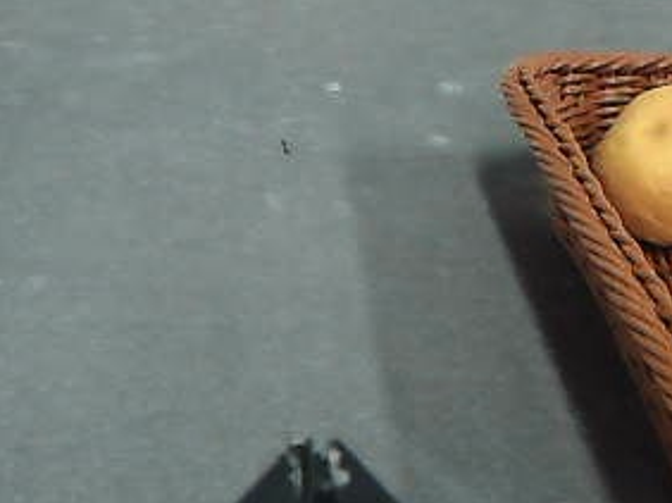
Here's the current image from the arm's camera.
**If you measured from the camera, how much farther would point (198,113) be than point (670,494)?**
22.3 centimeters

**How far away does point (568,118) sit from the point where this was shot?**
45.5 centimeters

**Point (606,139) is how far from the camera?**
41.9 centimeters

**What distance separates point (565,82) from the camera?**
45.7 centimeters

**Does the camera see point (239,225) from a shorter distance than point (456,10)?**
yes

